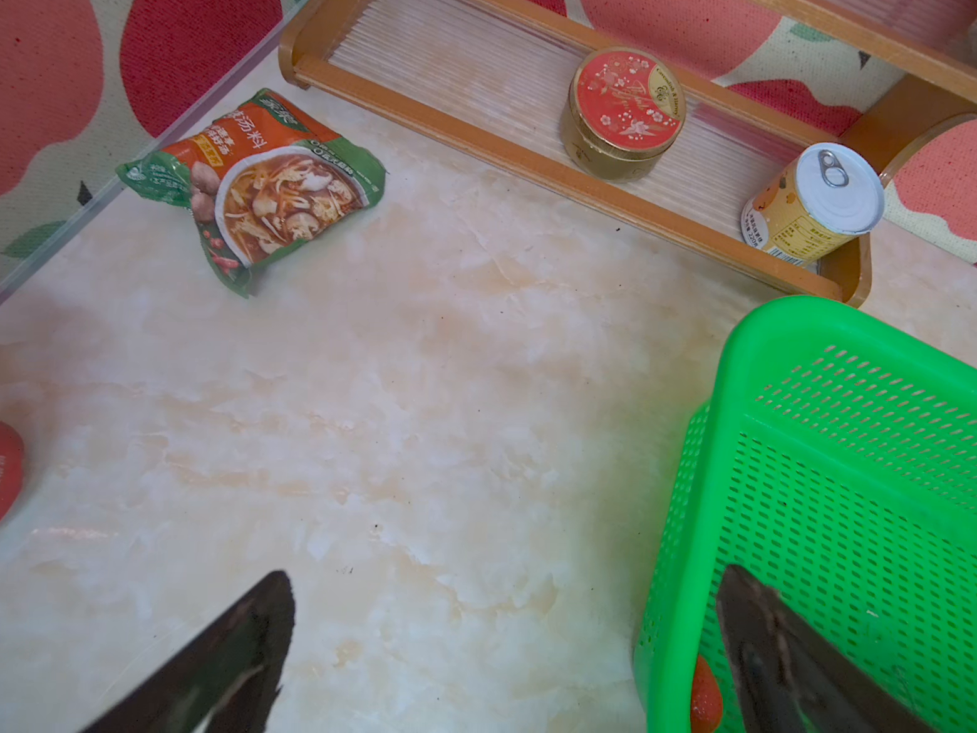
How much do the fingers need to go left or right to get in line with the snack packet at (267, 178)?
Left 16.3 centimeters
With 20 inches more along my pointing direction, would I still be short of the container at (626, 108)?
No
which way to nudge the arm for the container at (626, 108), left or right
Right
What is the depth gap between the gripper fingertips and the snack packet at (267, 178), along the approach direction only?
25.1 centimeters
